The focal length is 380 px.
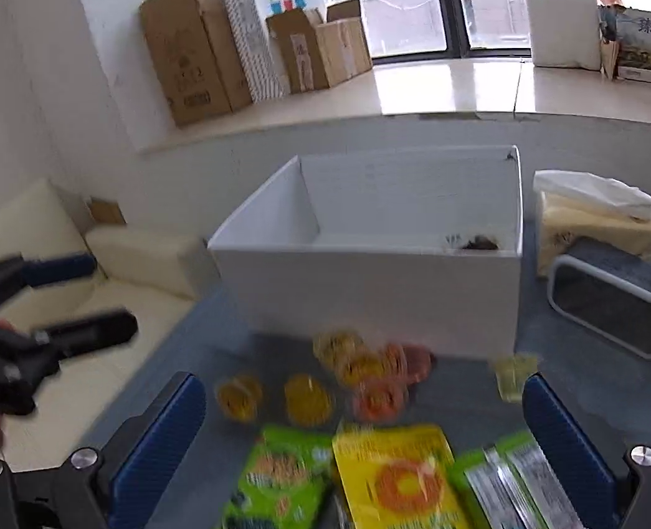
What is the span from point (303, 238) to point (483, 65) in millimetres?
618

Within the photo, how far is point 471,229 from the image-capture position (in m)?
0.454

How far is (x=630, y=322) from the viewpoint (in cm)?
24.9

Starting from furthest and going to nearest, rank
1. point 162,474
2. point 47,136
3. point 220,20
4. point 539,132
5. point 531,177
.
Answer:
1. point 47,136
2. point 220,20
3. point 531,177
4. point 539,132
5. point 162,474

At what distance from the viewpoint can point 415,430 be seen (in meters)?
0.271

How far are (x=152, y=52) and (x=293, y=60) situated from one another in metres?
0.413

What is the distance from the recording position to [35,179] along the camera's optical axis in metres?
1.077

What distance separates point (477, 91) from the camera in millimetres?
563

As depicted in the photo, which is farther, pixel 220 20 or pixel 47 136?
pixel 47 136

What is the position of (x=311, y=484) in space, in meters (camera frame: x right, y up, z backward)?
(-0.014, -0.163, -0.251)

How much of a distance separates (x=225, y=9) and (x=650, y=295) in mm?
1018

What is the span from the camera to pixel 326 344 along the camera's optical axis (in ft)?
1.141

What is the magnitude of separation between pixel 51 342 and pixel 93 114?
105.6 centimetres

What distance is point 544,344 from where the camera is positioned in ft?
0.997

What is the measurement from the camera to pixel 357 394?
284 mm

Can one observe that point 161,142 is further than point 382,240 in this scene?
Yes

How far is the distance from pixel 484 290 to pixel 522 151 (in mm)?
315

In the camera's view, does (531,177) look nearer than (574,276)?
No

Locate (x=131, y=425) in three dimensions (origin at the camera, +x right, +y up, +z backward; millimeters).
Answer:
(-49, -40, -81)

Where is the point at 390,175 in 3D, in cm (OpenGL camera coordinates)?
(8.0, 11.0, -46.0)

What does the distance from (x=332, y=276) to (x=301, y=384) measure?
0.312 feet

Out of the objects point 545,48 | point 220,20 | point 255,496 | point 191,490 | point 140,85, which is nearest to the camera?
point 255,496

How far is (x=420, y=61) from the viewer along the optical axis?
0.929 m
